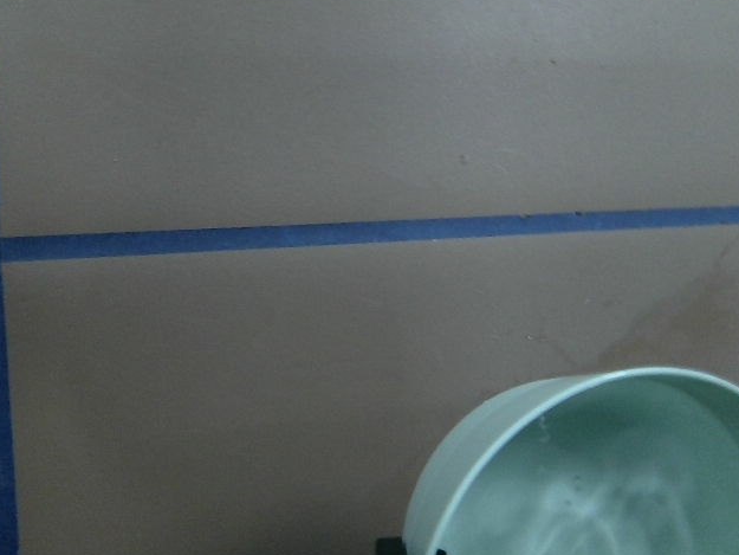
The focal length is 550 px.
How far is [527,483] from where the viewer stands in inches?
8.30

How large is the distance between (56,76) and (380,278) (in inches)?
6.31

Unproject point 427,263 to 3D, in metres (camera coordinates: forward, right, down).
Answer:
(0.259, 0.027, -0.007)

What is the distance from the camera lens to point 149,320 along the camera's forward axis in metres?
0.231

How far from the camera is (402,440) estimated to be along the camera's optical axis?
0.252 m

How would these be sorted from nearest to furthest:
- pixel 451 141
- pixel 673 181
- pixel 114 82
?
pixel 114 82 < pixel 451 141 < pixel 673 181

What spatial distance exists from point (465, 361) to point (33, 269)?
0.624ft

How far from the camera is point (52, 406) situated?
0.725ft

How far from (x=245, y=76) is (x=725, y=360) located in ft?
0.928

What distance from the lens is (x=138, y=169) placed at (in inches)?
9.13

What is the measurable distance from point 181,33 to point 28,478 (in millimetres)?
194

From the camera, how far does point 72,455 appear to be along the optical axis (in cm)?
22.2

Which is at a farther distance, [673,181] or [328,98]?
[673,181]

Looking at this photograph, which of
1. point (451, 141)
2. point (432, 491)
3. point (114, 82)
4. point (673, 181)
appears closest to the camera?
point (432, 491)

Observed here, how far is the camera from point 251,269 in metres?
0.241

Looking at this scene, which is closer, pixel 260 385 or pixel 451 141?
pixel 260 385

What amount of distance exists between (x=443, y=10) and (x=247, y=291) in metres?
0.163

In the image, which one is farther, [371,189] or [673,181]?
[673,181]

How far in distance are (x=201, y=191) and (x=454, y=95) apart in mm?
127

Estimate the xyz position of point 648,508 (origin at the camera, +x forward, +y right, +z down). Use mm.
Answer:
(208, 106, 87)

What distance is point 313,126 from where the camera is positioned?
24.9 cm

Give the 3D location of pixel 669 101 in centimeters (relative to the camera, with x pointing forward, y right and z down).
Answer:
(29.0, 15.9, -9.3)

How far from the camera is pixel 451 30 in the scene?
265mm
